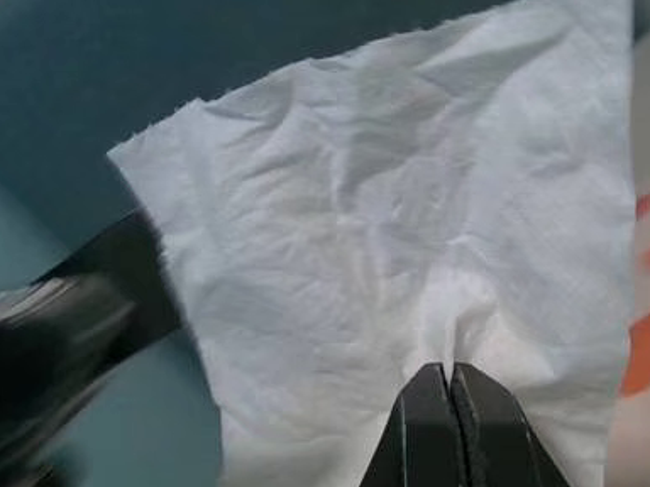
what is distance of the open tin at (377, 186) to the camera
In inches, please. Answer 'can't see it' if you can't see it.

can't see it

Point to a crumpled white paper tissue, then give the depth in inches. Answer 'can't see it' if you can't see it.

(402, 284), 4.7 inches

